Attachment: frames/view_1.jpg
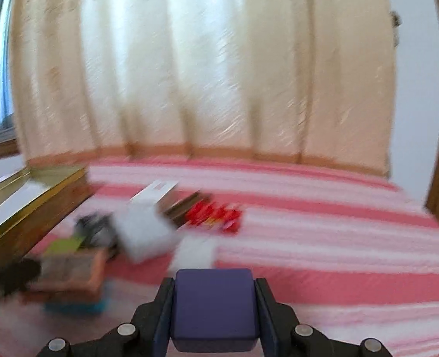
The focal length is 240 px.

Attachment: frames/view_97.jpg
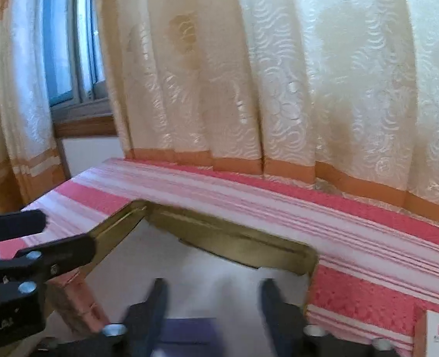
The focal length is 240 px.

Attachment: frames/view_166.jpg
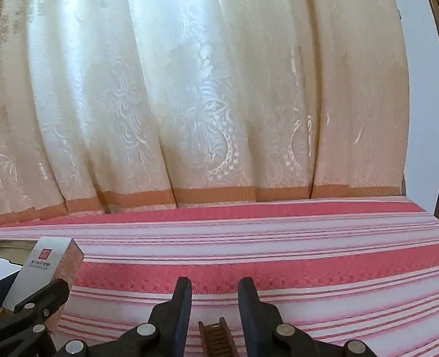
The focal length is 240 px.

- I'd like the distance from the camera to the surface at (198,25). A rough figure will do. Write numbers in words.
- thirty-three centimetres
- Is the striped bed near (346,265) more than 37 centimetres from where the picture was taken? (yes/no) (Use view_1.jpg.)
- no
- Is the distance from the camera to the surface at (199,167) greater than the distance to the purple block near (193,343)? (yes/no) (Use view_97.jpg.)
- yes
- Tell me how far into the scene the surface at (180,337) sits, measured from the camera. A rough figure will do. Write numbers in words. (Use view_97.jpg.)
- eleven centimetres
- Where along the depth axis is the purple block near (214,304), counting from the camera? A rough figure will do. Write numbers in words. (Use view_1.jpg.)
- nine centimetres
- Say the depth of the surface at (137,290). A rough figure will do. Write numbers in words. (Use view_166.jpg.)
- twenty-three centimetres
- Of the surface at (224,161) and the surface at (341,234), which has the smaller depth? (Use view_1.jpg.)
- the surface at (341,234)
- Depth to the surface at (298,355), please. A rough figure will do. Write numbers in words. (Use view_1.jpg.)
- six centimetres
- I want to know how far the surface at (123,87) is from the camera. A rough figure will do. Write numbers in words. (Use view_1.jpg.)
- fifty-four centimetres
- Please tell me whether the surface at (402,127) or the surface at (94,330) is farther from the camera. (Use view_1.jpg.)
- the surface at (402,127)
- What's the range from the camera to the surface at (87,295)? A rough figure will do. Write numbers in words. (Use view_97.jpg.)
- twelve centimetres
